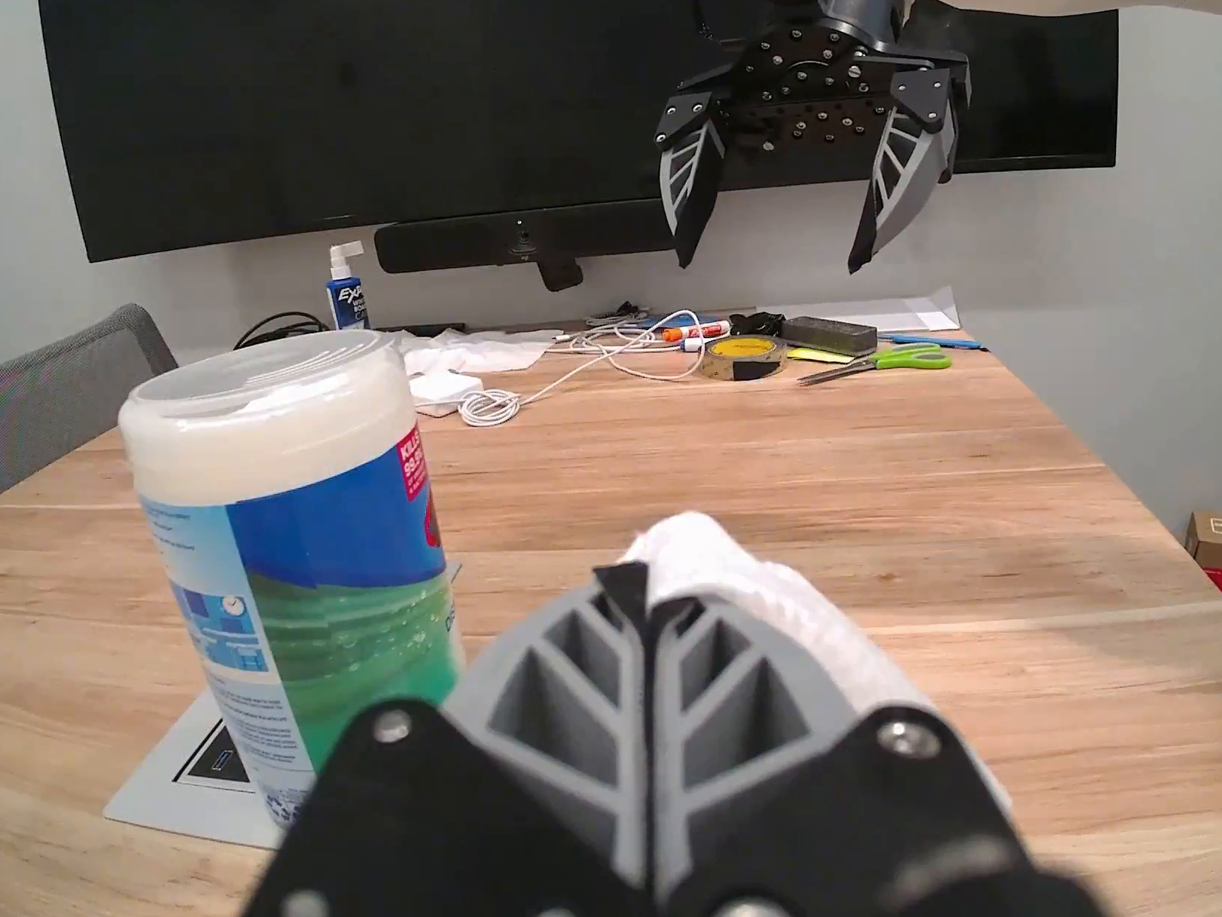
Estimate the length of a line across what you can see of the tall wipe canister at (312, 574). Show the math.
True size ≈ 9.8 cm
Endpoints: (180, 608), (441, 542)
Apparent size = √((441 - 180)² + (608 - 542)²) = 269 px
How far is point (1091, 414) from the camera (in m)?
1.217
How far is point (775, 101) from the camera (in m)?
0.361
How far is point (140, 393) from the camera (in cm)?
24.4
